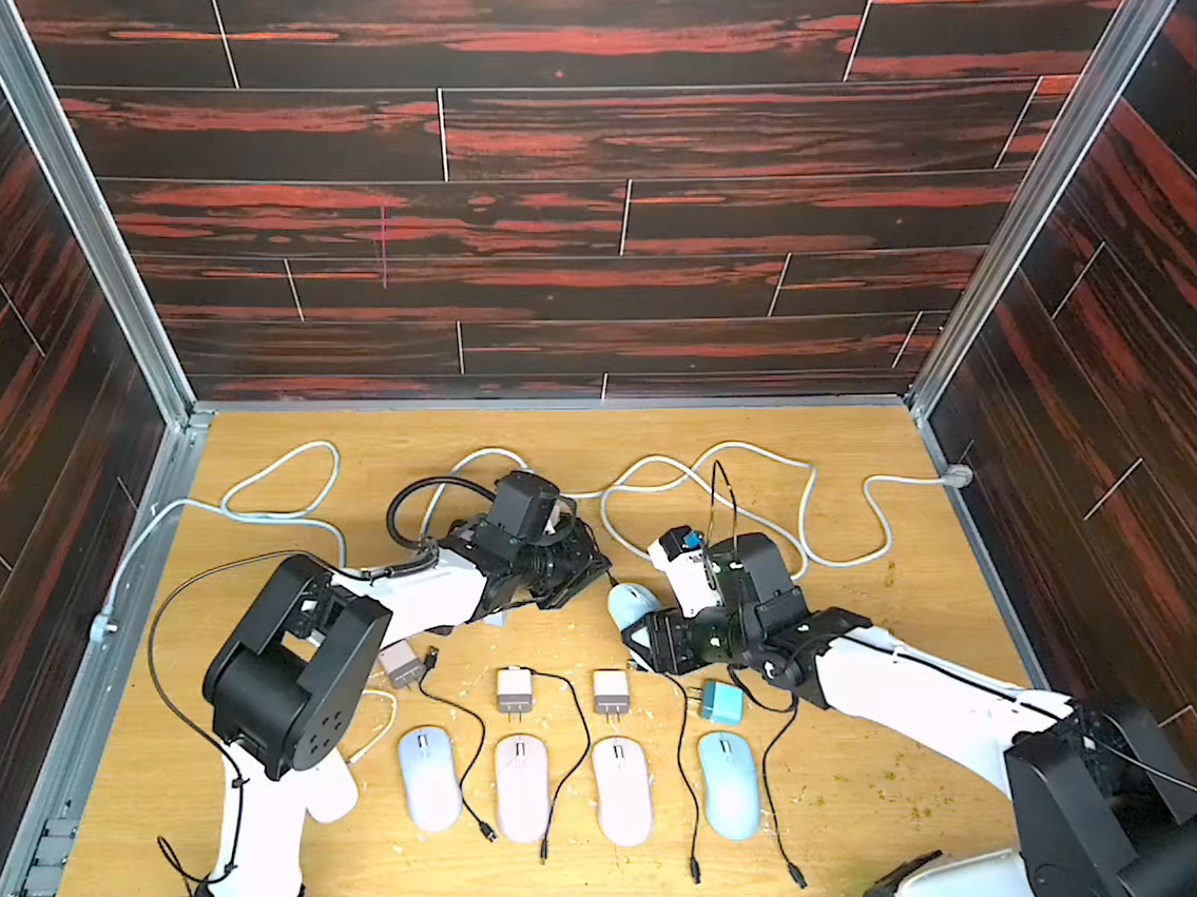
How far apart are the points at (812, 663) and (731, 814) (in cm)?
28.8
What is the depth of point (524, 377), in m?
1.218
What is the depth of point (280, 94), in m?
0.867
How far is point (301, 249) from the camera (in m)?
1.025
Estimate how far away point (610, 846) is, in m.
0.819
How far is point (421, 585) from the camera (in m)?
0.633
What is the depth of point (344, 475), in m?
1.144
